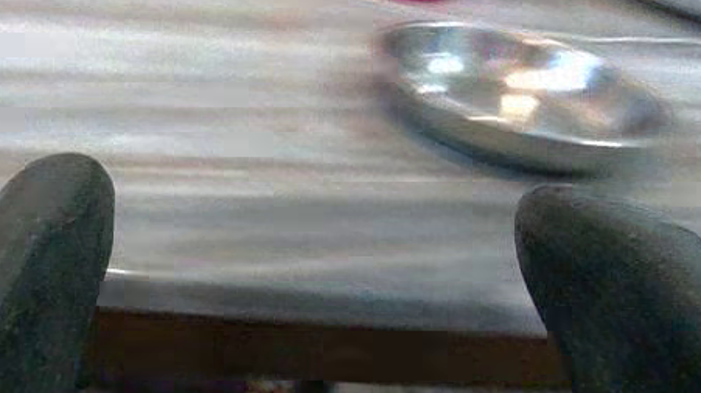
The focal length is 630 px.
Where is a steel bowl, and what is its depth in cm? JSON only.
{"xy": [524, 101], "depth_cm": 34.3}
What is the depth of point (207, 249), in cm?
22.3
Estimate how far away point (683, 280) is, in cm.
6.7
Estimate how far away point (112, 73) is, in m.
0.329
